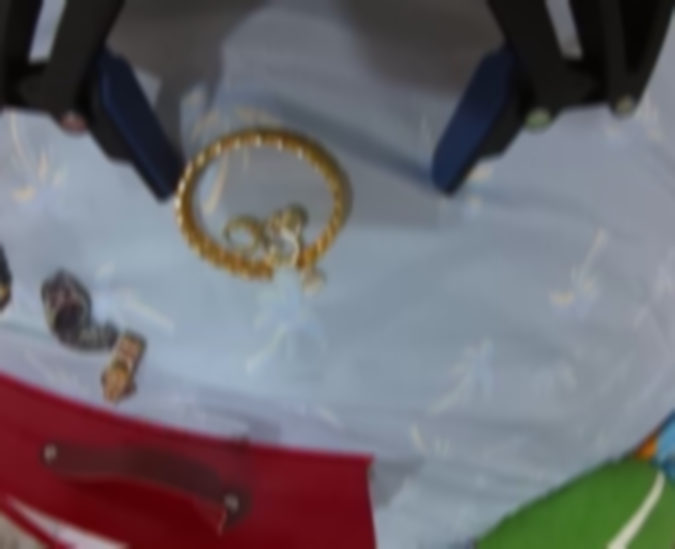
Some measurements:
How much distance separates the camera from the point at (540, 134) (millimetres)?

112

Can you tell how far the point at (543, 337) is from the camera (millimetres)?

173

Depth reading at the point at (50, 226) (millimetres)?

117

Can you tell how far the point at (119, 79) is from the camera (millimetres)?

63

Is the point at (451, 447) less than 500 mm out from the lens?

yep

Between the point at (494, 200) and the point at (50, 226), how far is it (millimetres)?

188

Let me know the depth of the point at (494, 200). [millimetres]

127

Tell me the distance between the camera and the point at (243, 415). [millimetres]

196

